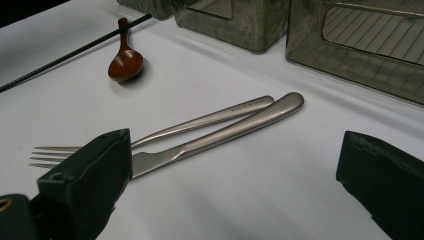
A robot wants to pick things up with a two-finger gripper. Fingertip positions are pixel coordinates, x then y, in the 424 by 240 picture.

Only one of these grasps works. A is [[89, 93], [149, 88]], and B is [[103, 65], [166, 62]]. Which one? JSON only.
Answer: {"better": "B", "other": "misses"}

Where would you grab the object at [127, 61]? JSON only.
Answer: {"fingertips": [[102, 83], [154, 58]]}

